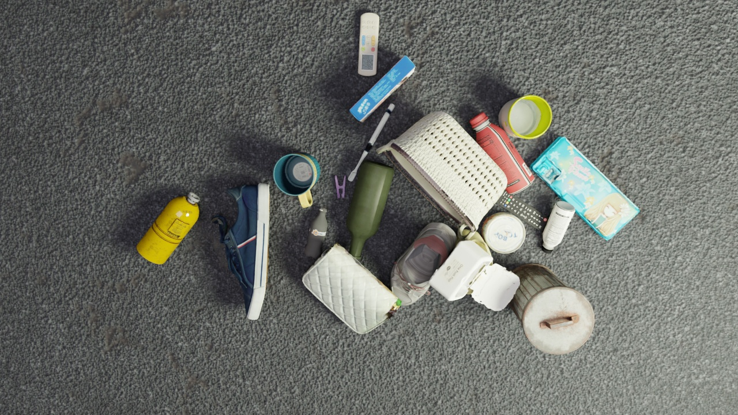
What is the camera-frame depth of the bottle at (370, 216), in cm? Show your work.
Edge pixels: (379, 163), (352, 256)
Real size parallel to the image plane ≈ 20.4 cm
Size in the image = sqrt((379 - 352)^2 + (256 - 163)^2) = 97 px
Focal length ≈ 530 px
Depth = focal length * real size / size in the image = 530 * 20.4 / 97 = 111.5 cm
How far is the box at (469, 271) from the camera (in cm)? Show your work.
Edge pixels: (446, 258), (506, 306)
Real size parallel to the image plane ≈ 14.6 cm
Size in the image = sqrt((506 - 446)^2 + (306 - 258)^2) = 77 px
Depth = focal length * real size / size in the image = 530 * 14.6 / 77 = 100.5 cm
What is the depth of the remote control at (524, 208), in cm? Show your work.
Edge pixels: (501, 196), (545, 225)
Real size parallel to the image plane ≈ 11.2 cm
Size in the image = sqrt((545 - 501)^2 + (225 - 196)^2) = 53 px
Depth = focal length * real size / size in the image = 530 * 11.2 / 53 = 112.0 cm
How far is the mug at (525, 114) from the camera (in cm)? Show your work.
Edge pixels: (498, 117), (552, 117)
Real size parallel to the image plane ≈ 10.7 cm
Size in the image = 552 - 498 = 54 px
Depth = focal length * real size / size in the image = 530 * 10.7 / 54 = 105.0 cm
